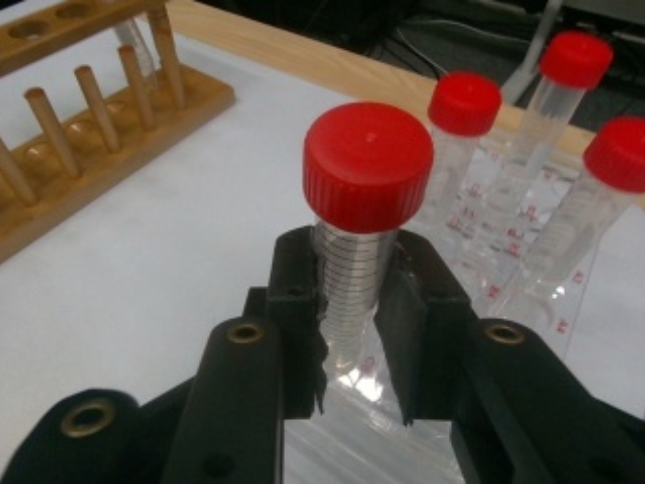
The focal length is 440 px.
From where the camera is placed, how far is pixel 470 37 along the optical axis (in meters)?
1.721

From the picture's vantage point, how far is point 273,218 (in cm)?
27.1

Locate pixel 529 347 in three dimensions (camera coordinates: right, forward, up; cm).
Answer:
(3.2, 6.9, -1.6)

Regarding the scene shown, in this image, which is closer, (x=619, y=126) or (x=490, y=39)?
(x=619, y=126)

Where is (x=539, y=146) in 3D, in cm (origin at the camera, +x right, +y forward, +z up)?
(8.9, 18.3, 3.9)

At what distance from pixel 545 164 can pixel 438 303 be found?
14.9 centimetres

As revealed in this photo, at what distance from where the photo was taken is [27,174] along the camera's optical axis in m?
0.266

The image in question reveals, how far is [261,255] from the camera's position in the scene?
0.254 metres

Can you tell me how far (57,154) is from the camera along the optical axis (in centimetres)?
25.0

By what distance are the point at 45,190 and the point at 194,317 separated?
12.8 centimetres

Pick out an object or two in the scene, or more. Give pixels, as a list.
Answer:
- clear rack (525, 263)

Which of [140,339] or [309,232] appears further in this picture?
[140,339]

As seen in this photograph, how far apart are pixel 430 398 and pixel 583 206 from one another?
9.4 centimetres

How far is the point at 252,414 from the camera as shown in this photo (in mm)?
53

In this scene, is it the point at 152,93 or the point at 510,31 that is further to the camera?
the point at 510,31

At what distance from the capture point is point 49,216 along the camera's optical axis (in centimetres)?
25.3

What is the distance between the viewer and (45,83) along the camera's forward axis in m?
0.358

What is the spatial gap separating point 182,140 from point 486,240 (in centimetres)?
23.0
